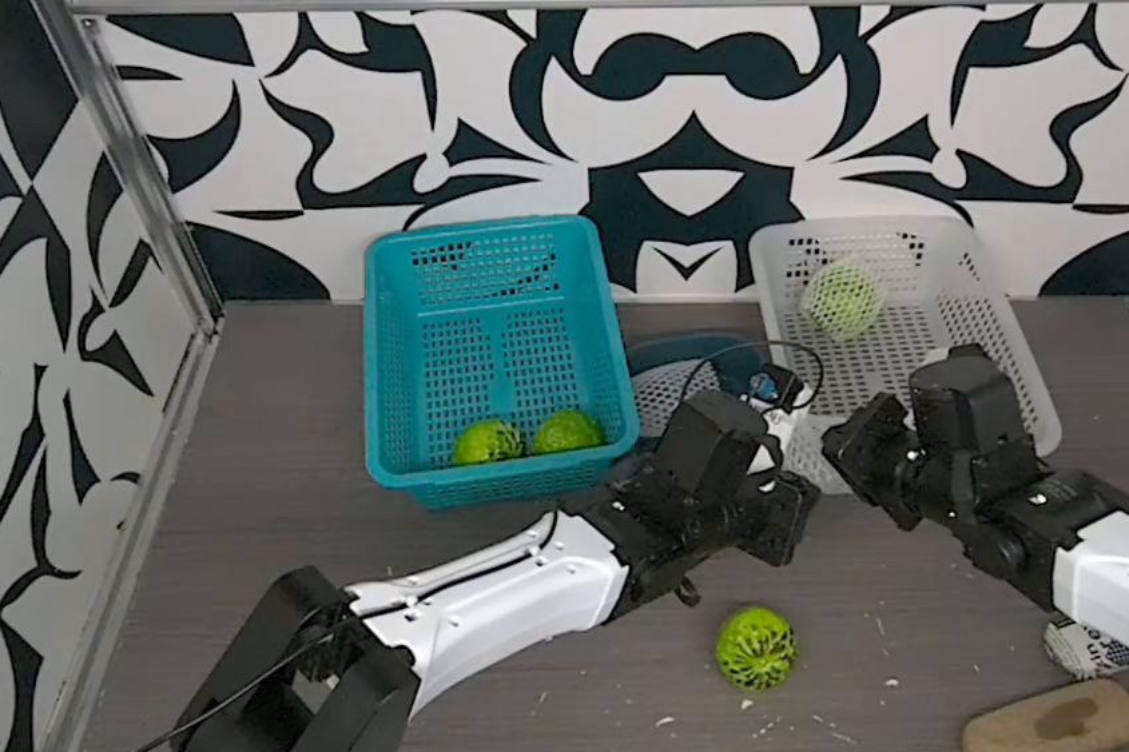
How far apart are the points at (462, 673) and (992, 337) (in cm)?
75.8
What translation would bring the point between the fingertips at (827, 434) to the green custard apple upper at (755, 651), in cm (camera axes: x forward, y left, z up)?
1.3, 6.0, -18.8
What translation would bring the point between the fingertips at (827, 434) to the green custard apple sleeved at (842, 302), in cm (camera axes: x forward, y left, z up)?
26.4, -6.4, 14.1
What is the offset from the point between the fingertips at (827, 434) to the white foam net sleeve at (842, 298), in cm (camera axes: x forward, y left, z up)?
26.1, -6.3, 14.5
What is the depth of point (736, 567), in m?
0.79
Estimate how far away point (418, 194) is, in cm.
115.5
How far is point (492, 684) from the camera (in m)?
0.93
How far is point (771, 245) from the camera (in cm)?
116.5
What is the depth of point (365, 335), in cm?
105.8
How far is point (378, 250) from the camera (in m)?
1.14
